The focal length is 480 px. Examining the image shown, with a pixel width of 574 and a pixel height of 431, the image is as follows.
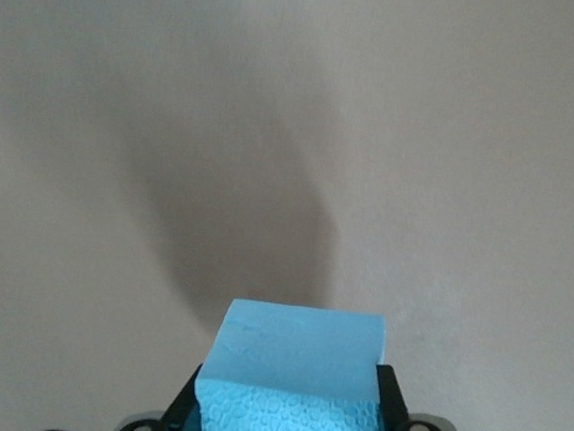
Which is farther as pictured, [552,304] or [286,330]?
[552,304]

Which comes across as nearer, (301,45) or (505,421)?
(301,45)

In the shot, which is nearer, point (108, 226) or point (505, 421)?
point (108, 226)

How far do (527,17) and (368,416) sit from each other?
0.615 ft

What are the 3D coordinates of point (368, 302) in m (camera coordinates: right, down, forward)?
(0.042, 0.045, 0.241)

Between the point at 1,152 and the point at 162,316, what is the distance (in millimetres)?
104

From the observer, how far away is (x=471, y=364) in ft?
0.818

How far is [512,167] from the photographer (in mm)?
225

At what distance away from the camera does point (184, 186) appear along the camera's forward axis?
227mm

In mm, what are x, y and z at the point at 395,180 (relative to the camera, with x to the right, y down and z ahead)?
(52, -17, 227)

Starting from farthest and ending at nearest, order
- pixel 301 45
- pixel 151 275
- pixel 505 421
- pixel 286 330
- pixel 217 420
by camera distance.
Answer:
pixel 505 421 > pixel 151 275 > pixel 301 45 > pixel 286 330 > pixel 217 420

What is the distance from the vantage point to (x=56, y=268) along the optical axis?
237mm

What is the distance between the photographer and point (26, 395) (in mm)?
253

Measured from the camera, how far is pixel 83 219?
9.10 inches

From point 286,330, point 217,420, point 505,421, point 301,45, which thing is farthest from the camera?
point 505,421

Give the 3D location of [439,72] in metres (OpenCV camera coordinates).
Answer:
(0.070, -0.065, 0.215)

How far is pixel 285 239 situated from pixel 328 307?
42 mm

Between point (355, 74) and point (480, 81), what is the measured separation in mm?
58

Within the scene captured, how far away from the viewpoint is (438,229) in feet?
0.762

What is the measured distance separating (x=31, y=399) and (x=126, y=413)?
48mm

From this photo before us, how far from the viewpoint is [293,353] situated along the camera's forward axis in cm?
14.7

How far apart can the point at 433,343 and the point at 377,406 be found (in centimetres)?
13.2

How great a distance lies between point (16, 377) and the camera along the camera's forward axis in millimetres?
250
